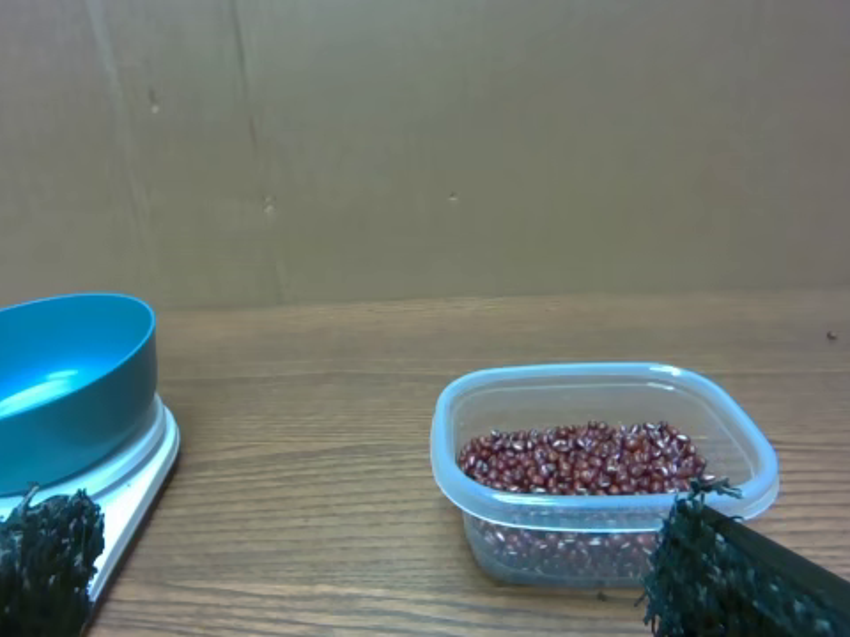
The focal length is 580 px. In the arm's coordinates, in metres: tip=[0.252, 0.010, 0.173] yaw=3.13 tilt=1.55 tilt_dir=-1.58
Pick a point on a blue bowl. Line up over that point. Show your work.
Blue bowl: pixel (9, 393)
Where the gripper would land: below the image
Gap right in the image ≈ -0.286 m
Gap up in the image ≈ 0.275 m
Image right, in the arm's axes = (cos(yaw), sin(yaw)) = (cos(3.13), sin(3.13)) = (-1.000, 0.012)
Image up, in the arm's axes = (-sin(yaw), cos(yaw)) = (-0.012, -1.000)
Move = gap right × image right + gap up × image up = -0.286 × (-1.000, 0.012) + 0.275 × (-0.012, -1.000) = (0.283, -0.278) m
New position = tip + move = (0.252, 0.010) + (0.283, -0.278) = (0.535, -0.268) m
Length of the move = √(0.283² + (-0.278)²) = 0.397 m
Lined up to begin with (within 0.02 m)? 0.397 ≥ 0.02, so no
